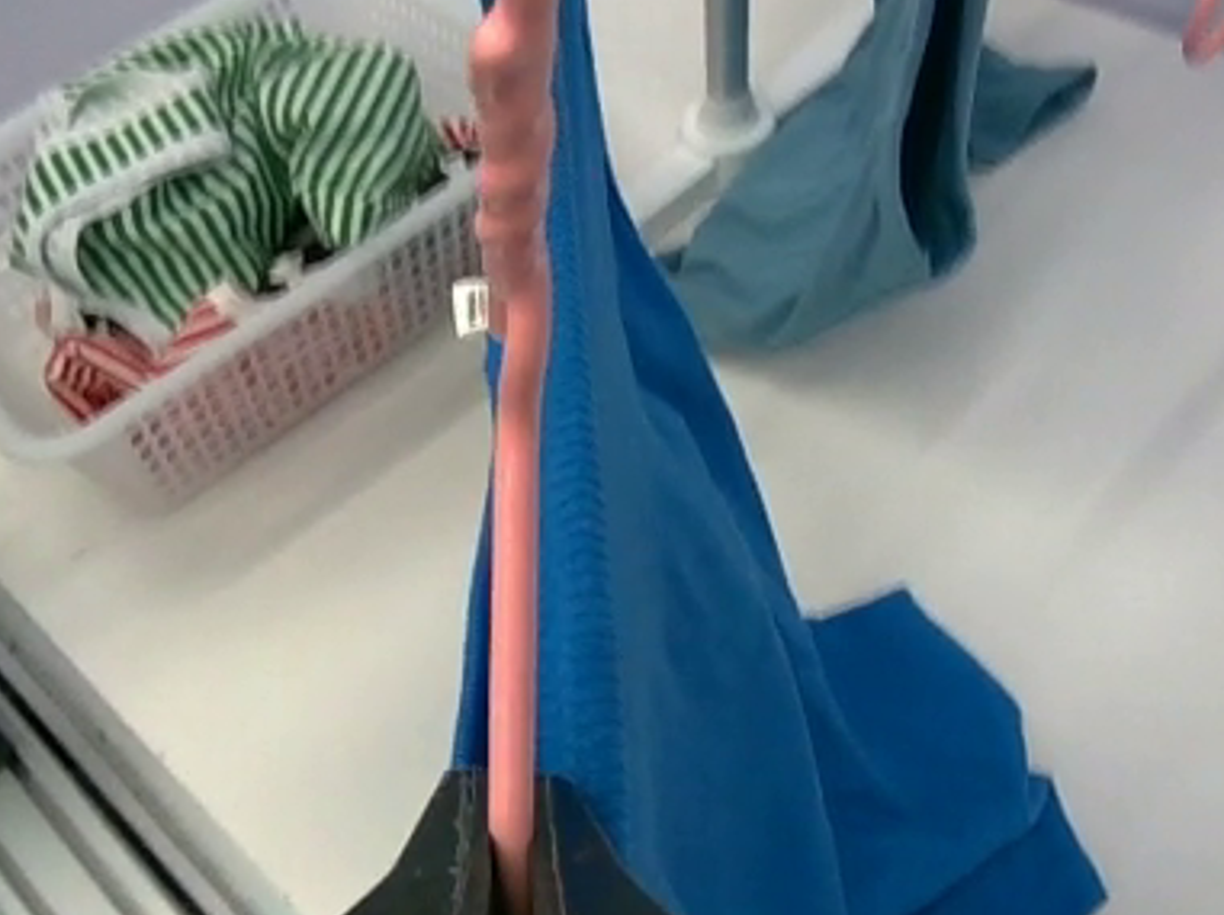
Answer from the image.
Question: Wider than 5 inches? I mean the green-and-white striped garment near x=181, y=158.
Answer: Yes.

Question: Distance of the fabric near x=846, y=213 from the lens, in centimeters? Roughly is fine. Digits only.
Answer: 51

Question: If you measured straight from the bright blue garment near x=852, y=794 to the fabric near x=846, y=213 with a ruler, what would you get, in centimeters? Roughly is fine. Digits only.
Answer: 24

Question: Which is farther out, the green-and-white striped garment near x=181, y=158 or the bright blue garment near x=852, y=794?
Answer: green-and-white striped garment

